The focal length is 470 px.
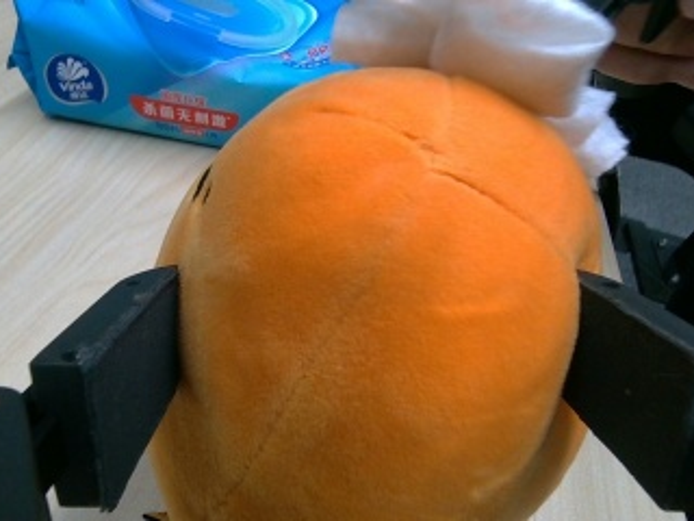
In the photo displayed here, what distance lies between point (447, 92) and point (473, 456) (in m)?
0.06

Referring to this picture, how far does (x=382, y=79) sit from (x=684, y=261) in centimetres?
149.6

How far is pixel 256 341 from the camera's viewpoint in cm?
7.1

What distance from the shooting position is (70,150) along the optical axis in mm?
259

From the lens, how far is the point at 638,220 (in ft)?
4.65

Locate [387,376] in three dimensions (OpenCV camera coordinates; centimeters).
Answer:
(0.5, 1.6, 6.6)

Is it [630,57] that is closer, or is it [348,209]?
[348,209]

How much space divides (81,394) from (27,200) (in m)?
0.22

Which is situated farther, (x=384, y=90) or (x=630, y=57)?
(x=630, y=57)

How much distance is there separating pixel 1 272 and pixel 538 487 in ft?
0.72

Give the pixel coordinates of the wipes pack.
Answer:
(174, 66)

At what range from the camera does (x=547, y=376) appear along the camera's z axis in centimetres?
7.4

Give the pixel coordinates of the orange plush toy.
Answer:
(371,302)

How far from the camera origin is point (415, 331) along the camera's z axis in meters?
0.07

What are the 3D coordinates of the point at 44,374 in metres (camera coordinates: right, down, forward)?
(-0.039, 0.015, 0.058)

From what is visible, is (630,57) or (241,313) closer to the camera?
(241,313)

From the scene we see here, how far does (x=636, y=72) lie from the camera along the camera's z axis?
0.18m

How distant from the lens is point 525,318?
7.1 centimetres

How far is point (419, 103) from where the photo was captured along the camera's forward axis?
0.07m
